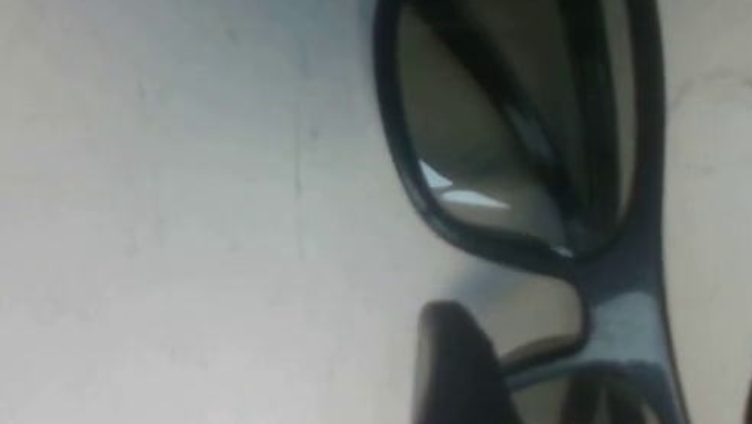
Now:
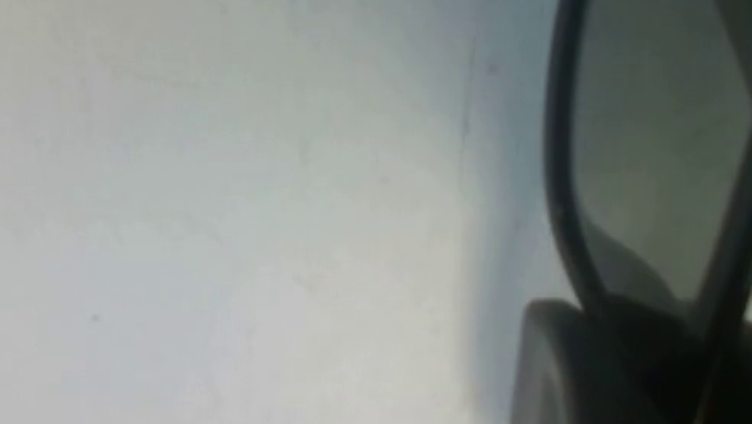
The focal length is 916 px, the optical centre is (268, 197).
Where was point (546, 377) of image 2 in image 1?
on the gripper
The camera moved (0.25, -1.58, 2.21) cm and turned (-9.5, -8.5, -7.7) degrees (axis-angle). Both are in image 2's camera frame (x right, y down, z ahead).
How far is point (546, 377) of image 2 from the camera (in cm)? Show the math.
In image 1: it moves with the camera, so can't triangulate
Depth by eye ≈ 9.9 cm
